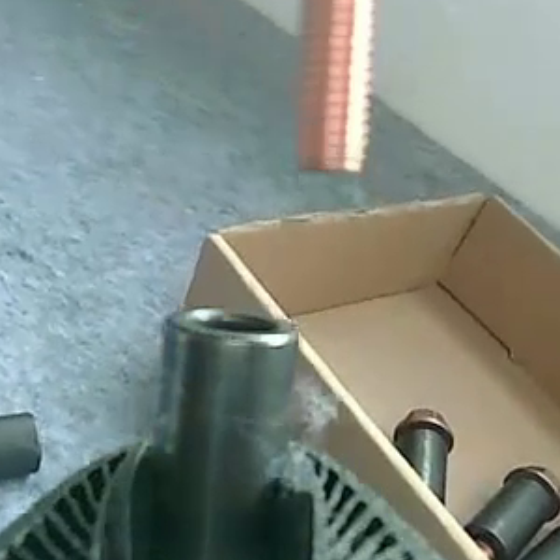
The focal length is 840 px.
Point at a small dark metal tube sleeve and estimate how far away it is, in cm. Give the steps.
Position in the image: (221, 435)
Edges: (153, 442), (279, 456)
Size in pixels = sqrt((279 - 153)**2 + (456 - 442)**2) = 127 px
Real size ~ 1.7 cm
Depth = focal length * real size / size in pixels = 840 * 1.7 / 127 = 11.2 cm
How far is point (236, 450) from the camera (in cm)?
10.7
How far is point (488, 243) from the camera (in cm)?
36.5
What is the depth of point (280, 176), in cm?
42.8
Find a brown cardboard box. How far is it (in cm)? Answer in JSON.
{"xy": [439, 305], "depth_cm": 37.9}
